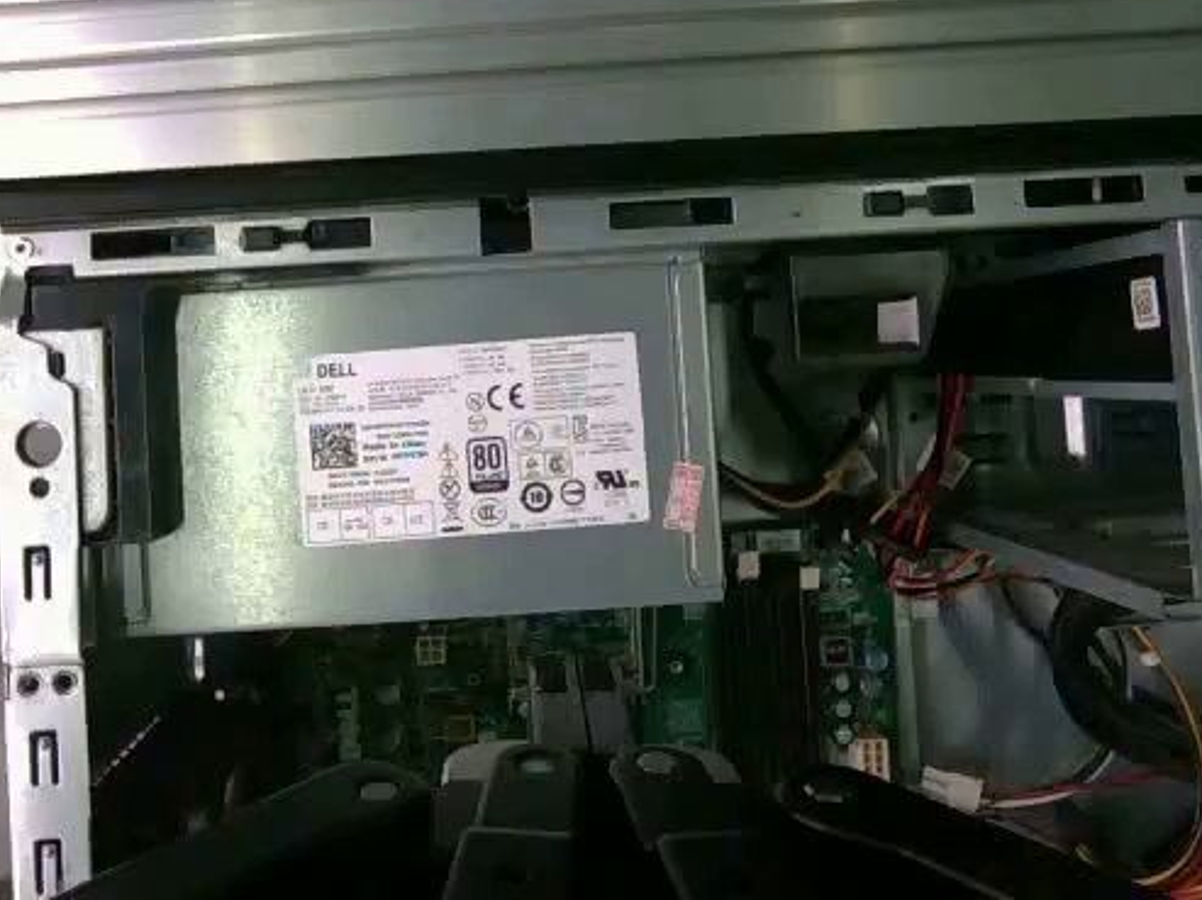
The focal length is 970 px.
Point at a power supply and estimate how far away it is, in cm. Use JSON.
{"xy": [437, 437], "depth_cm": 21.5}
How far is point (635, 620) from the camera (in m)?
0.345
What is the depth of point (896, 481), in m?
0.340
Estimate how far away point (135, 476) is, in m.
0.207
